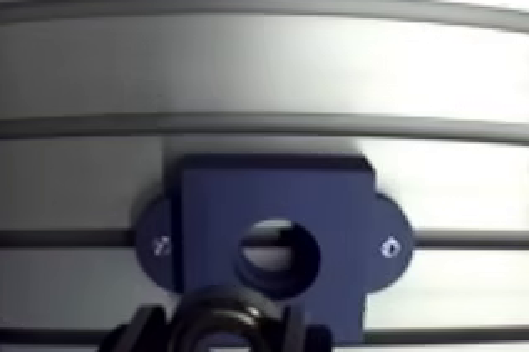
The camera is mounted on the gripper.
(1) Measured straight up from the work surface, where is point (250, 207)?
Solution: Its height is 0.025 meters.
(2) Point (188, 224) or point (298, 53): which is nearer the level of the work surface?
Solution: Point (298, 53) is lower.
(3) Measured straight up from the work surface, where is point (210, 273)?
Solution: It's 0.026 meters up.
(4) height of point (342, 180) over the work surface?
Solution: It's 0.025 meters up.
